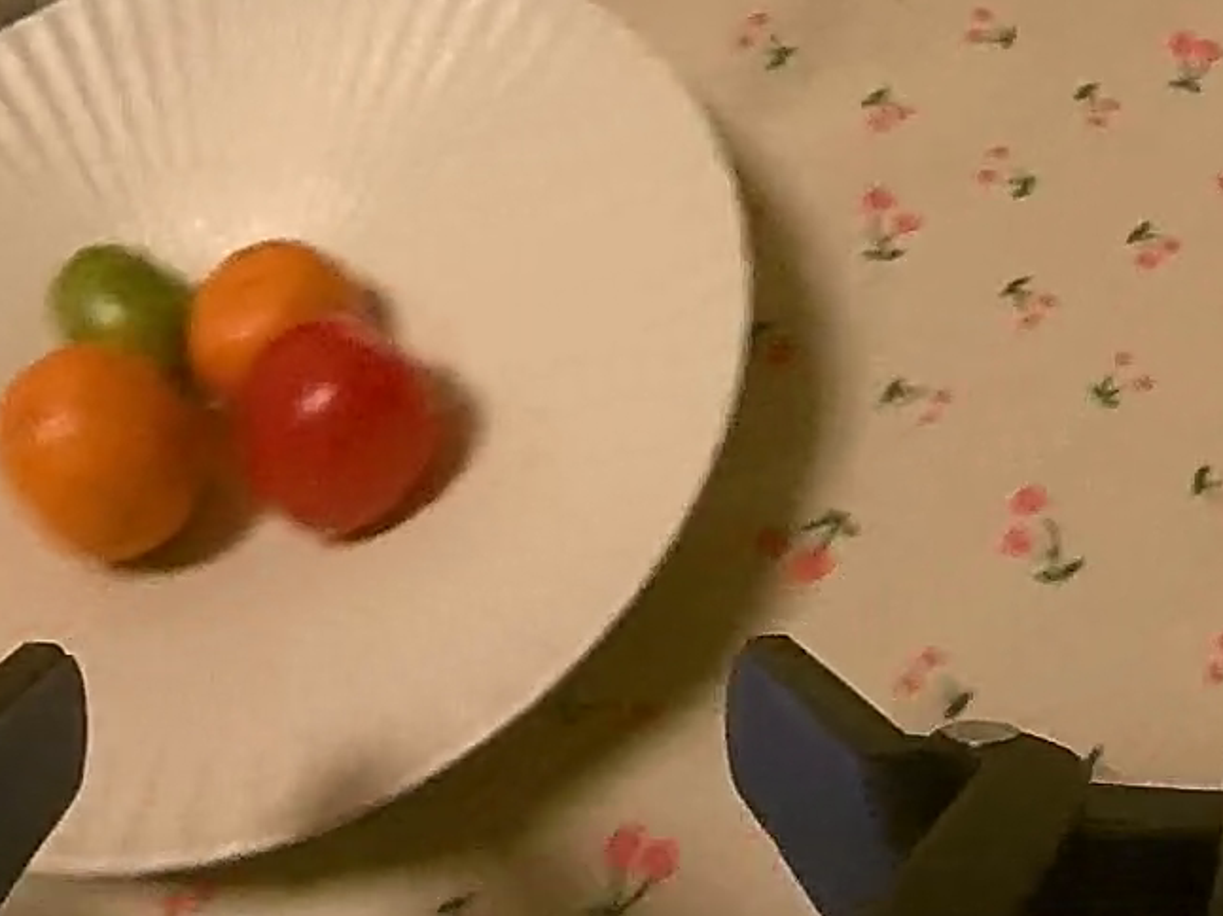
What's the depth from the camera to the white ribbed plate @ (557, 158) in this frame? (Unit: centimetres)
~27.5 centimetres
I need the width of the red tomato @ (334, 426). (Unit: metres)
~0.039 metres
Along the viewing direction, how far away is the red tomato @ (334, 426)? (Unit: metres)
~0.240 metres
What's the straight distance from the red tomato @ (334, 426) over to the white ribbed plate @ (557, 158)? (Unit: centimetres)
~7.4 centimetres
